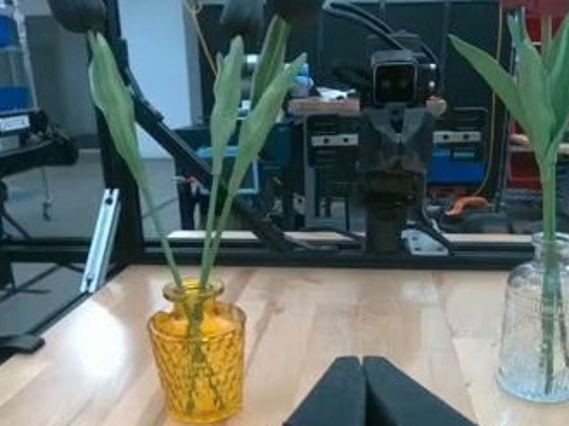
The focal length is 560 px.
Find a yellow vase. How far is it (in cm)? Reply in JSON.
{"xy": [198, 331], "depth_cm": 40.2}
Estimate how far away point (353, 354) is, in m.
0.52
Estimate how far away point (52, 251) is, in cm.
79.1
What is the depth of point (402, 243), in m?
0.76
